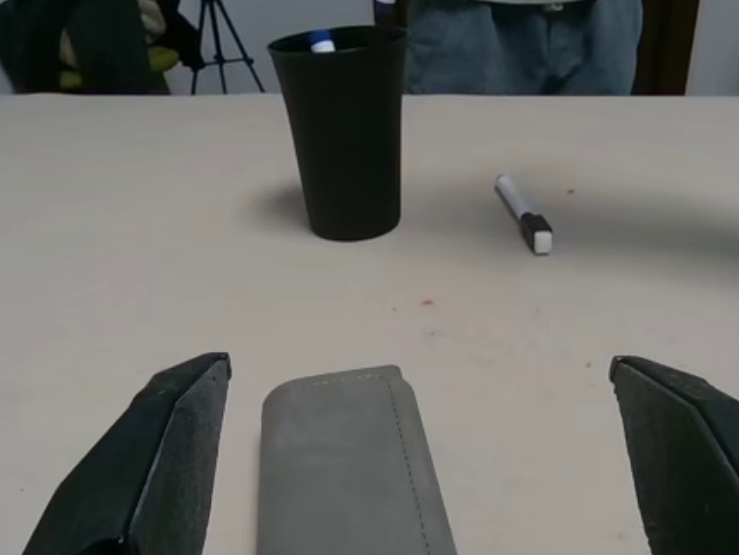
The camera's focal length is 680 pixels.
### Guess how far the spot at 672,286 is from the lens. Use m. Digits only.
0.342

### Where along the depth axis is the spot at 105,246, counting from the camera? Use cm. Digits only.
44.6

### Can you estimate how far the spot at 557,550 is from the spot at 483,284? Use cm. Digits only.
17.1

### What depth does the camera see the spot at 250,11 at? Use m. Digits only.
2.238

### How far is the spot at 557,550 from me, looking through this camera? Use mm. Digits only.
209

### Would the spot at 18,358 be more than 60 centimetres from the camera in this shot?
no

